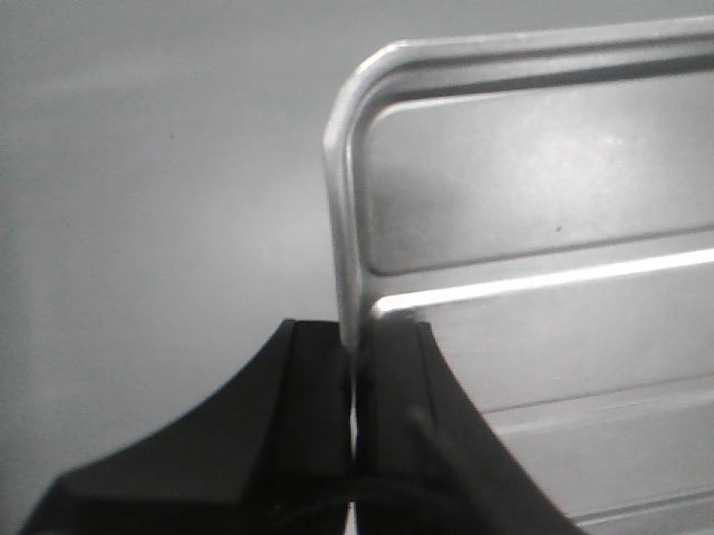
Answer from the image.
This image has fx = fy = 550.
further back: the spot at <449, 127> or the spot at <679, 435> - the spot at <679, 435>
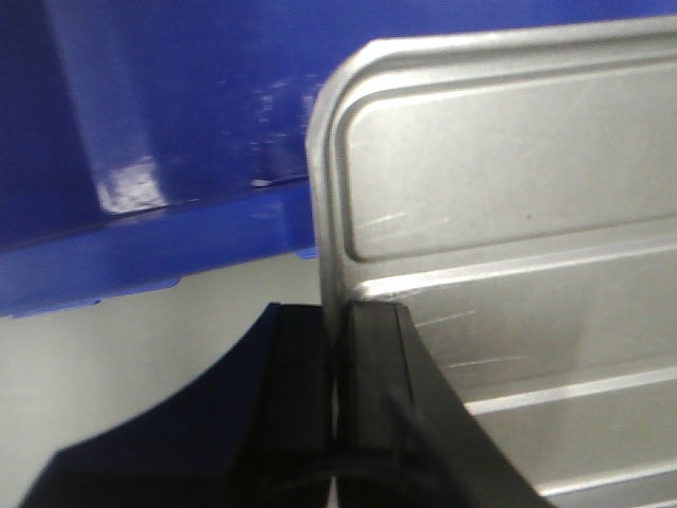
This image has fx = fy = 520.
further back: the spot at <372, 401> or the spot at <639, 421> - the spot at <639, 421>
